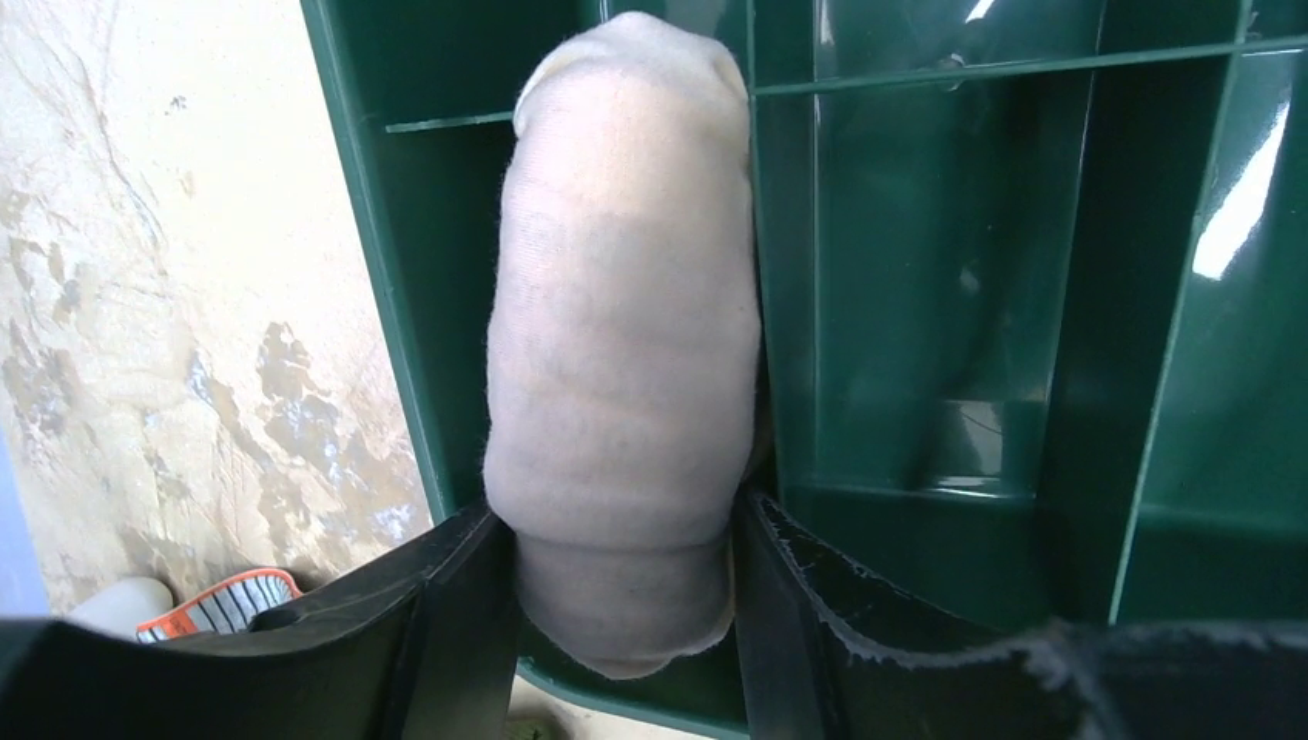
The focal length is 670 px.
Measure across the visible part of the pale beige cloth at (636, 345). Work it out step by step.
Physical size: about 4.4 cm
Edges: (489, 335), (756, 354)
Size in the image = sqrt((756 - 489)^2 + (354 - 335)^2) = 268 px
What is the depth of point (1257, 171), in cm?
13.6
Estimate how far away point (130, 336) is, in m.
0.280
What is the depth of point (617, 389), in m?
0.102
